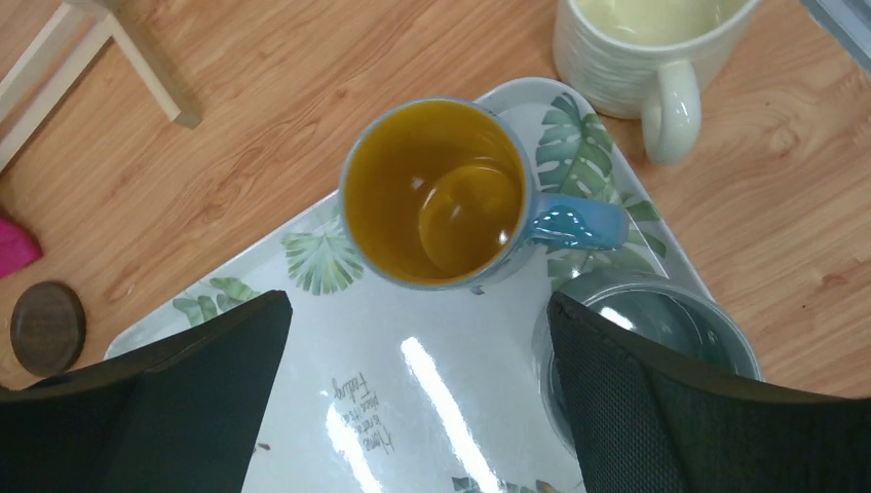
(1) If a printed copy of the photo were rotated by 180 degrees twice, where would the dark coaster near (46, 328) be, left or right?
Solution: left
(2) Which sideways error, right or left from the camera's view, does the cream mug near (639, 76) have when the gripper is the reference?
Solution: right
